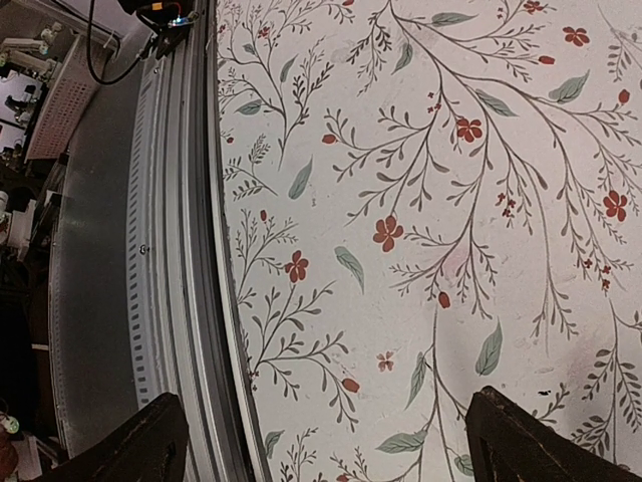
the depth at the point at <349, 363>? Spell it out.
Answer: Eighteen centimetres
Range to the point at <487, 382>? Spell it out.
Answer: Fourteen centimetres
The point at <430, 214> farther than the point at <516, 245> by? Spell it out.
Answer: Three centimetres
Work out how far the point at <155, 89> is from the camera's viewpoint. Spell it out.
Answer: Forty centimetres
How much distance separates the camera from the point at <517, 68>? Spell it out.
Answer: Sixteen centimetres
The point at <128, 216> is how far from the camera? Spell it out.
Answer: Thirty-six centimetres
